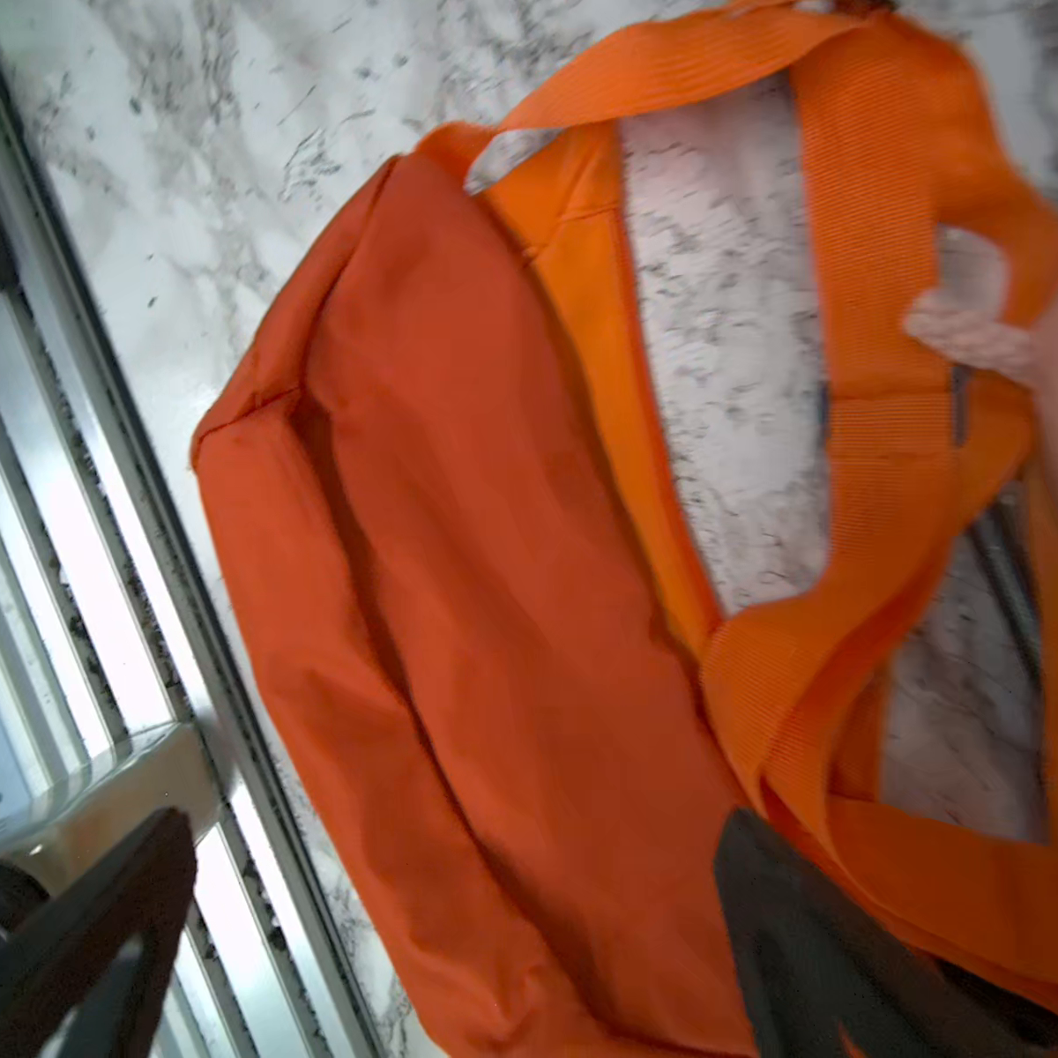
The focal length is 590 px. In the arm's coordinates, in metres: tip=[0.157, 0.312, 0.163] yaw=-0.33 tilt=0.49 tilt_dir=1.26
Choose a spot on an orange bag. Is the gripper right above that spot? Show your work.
Orange bag: pixel (481, 626)
Spot straight below the gripper: (466, 673)
Offset right in the image ≈ 0.005 m
Offset up in the image ≈ 0.016 m
Image right, in the arm's axes = (cos(yaw), sin(yaw)) = (cos(-0.33), sin(-0.33)) = (0.946, -0.324)
Image up, in the arm's axes = (-sin(yaw), cos(yaw)) = (0.324, 0.946)
Move = offset right × image right + offset up × image up = 0.005 × (0.946, -0.324) + 0.016 × (0.324, 0.946) = (0.010, 0.014) m
Target = tip + move = (0.157, 0.312) + (0.010, 0.014) = (0.167, 0.326) m
Distance to move = √(0.010² + 0.014²) = 0.017 m
Lined up (within 0.02 m)? 0.017 < 0.02, so yes
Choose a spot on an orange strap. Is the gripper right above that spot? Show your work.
Orange strap: pixel (1039, 916)
Spot straight below the gripper: (466, 673)
Offset right in the image ≈ 0.200 m
Offset up in the image ≈ -0.073 m
Image right, in the arm's axes = (cos(yaw), sin(yaw)) = (cos(-0.33), sin(-0.33)) = (0.946, -0.324)
Image up, in the arm's axes = (-sin(yaw), cos(yaw)) = (0.324, 0.946)
Move = offset right × image right + offset up × image up = 0.200 × (0.946, -0.324) + (-0.073) × (0.324, 0.946) = (0.166, -0.134) m
Target = tip + move = (0.157, 0.312) + (0.166, -0.134) = (0.323, 0.178) m
Distance to move = √(0.166² + (-0.134)²) = 0.213 m
Lined up (within 0.02 m)? 0.213 ≥ 0.02, so no
